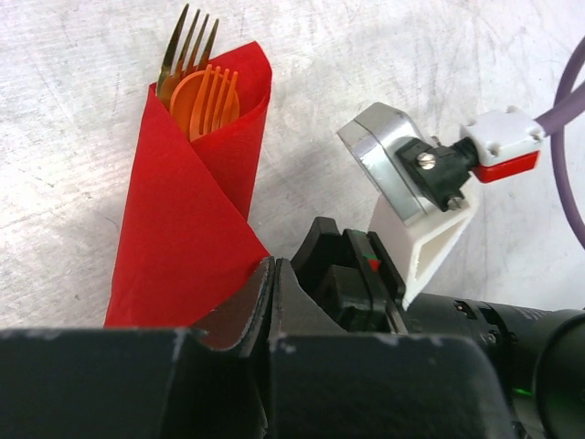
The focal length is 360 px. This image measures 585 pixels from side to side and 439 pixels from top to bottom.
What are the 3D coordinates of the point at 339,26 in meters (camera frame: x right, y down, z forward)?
(0.034, -0.138, 0.250)

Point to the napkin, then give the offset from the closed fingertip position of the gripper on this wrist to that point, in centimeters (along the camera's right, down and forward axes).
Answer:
(187,229), offset (-3.9, -1.5, 0.3)

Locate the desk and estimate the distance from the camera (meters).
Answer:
(384,55), 0.269 meters

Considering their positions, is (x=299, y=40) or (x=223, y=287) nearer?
(x=223, y=287)

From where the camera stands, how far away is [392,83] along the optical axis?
273 mm

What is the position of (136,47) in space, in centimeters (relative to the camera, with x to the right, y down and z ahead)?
(-8.4, -9.6, 19.3)

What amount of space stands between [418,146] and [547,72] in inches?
13.71

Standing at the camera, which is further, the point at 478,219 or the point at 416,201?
the point at 478,219

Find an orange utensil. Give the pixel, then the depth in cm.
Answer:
(206,96), 19.5 cm

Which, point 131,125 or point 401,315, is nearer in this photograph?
point 401,315

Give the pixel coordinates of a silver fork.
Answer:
[187,41]

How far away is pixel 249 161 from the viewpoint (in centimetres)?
19.3

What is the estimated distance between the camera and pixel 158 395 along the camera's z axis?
31mm

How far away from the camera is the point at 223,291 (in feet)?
0.489

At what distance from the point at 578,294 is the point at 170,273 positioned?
1.504 ft

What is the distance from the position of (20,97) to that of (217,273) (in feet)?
0.428

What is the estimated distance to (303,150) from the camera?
0.789ft

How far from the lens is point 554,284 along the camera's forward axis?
382mm

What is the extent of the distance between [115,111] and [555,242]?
428 millimetres

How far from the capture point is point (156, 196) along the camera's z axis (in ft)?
0.509

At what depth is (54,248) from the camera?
0.179 meters
